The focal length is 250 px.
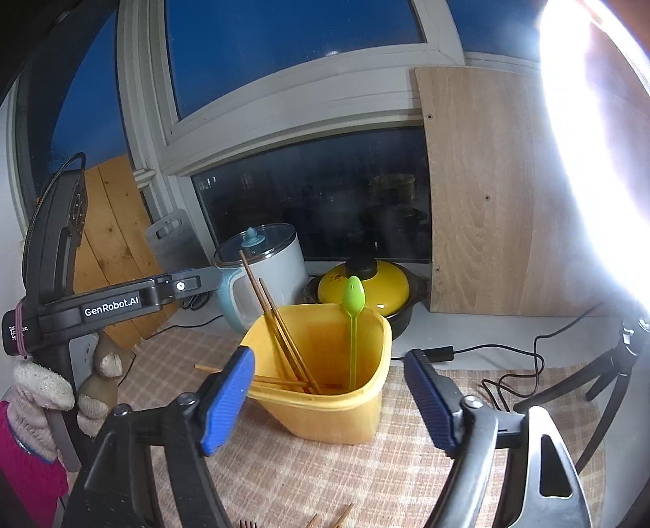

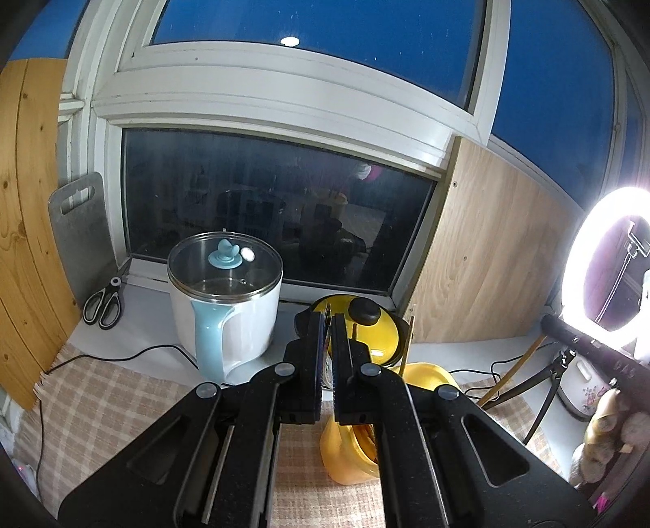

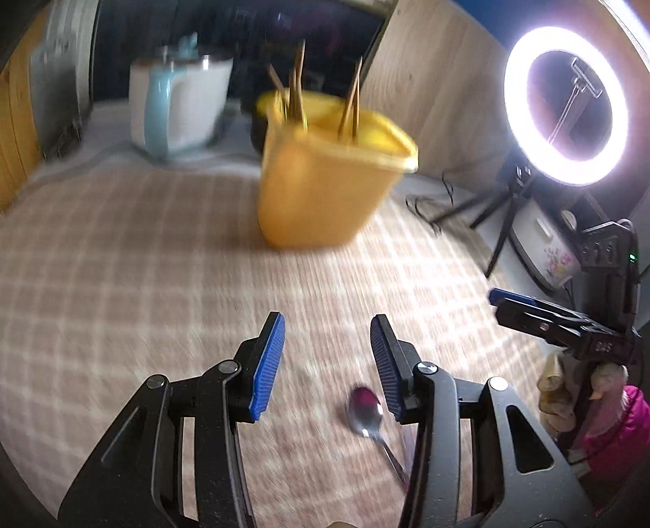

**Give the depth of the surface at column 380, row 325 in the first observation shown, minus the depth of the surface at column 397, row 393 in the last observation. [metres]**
0.165 meters.

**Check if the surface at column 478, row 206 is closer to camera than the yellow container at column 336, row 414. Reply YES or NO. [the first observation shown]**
NO.

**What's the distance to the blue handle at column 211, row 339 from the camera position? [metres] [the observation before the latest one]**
~0.248 meters.

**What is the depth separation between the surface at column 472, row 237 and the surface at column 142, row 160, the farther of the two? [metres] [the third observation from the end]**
~0.143 meters.

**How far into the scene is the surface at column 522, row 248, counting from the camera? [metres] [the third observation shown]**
~0.508 meters.

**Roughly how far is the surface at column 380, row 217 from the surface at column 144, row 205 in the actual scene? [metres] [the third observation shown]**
~0.332 meters.

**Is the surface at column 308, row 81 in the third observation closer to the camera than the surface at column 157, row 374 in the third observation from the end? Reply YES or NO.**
NO.

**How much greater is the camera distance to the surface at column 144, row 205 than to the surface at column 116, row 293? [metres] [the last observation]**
~0.068 meters.

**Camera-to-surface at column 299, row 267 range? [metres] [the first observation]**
~0.471 meters.

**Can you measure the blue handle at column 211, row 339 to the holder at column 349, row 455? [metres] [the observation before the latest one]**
~0.187 meters.

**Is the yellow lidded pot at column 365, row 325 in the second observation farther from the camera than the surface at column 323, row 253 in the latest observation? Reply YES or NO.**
YES.

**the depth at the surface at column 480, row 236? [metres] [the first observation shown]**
~0.332 meters.

